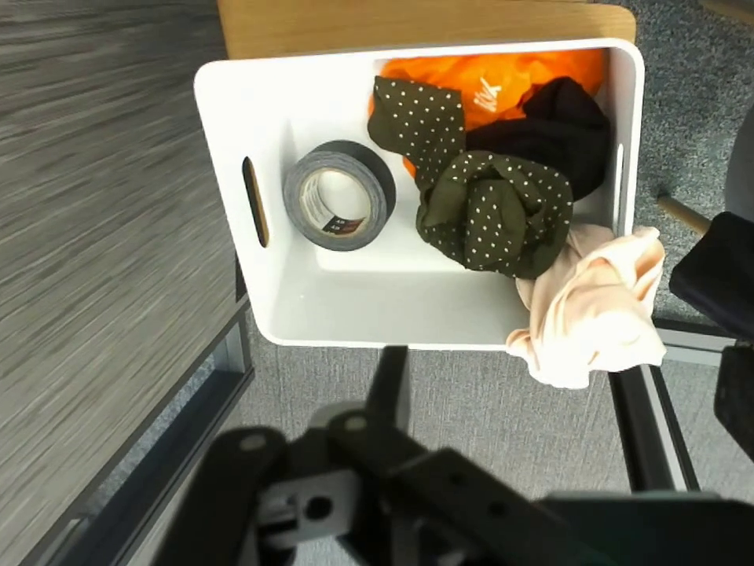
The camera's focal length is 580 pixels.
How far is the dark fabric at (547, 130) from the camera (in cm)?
52.9
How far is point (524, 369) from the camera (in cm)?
160.7
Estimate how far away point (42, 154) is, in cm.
64.1
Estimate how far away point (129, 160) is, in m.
0.800
